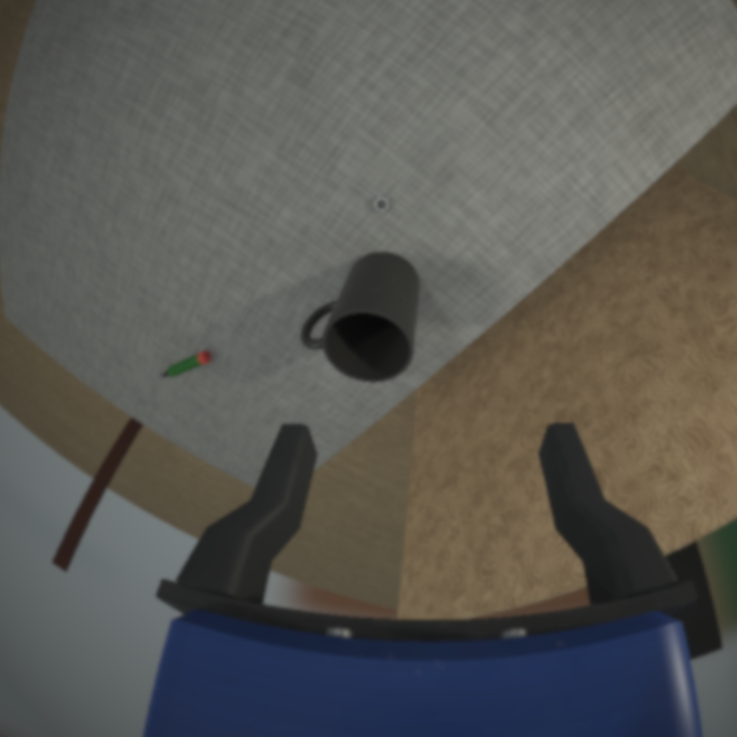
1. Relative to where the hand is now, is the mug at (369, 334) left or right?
left
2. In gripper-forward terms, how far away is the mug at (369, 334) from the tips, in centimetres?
23.1
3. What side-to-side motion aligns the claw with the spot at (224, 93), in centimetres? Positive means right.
-18.4
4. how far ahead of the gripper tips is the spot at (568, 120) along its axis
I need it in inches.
10.3
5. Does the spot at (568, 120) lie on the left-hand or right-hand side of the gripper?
right
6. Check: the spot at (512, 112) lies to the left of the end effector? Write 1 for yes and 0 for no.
0
